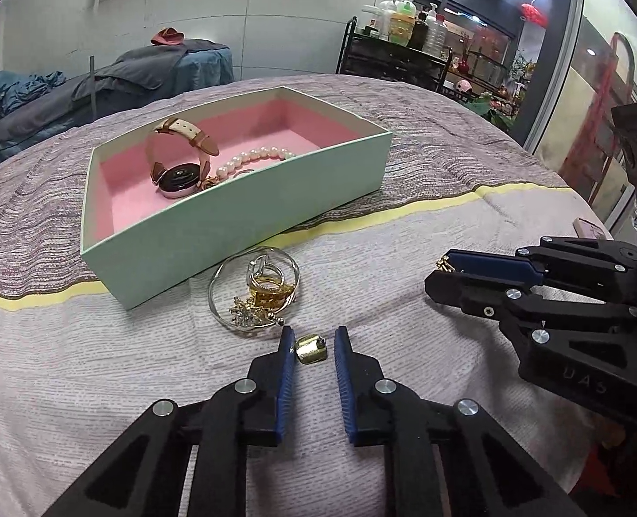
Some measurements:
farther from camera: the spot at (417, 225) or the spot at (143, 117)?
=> spot at (143, 117)
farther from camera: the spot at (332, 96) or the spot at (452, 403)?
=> spot at (332, 96)
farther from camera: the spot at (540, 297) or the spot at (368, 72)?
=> spot at (368, 72)
